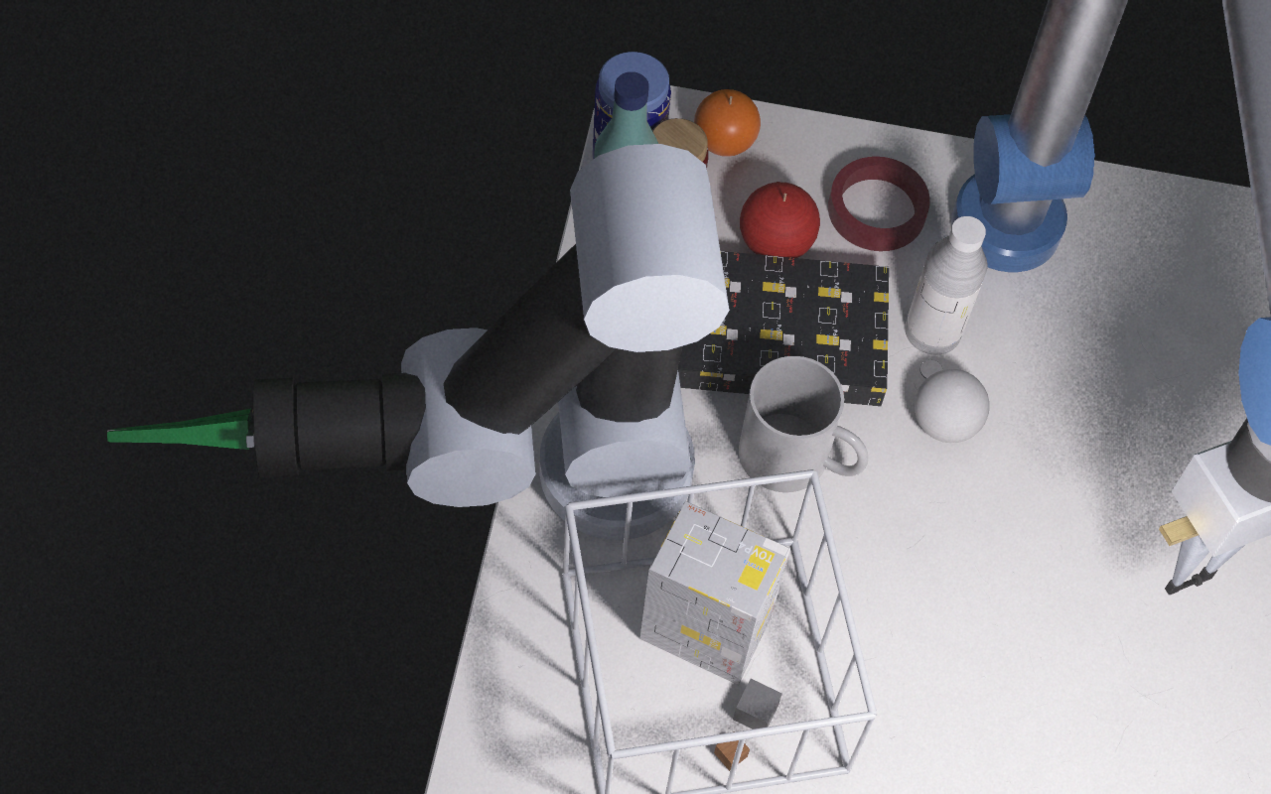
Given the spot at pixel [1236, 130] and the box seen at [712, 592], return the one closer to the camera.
the box seen at [712, 592]

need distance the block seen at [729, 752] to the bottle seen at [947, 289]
roughly 46cm

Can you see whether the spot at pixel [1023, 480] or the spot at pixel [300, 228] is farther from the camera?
the spot at pixel [300, 228]

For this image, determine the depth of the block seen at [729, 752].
roughly 157cm

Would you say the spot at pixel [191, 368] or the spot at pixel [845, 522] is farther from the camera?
the spot at pixel [191, 368]

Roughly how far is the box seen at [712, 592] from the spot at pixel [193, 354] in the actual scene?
roughly 134cm

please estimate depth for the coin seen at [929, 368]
roughly 179cm

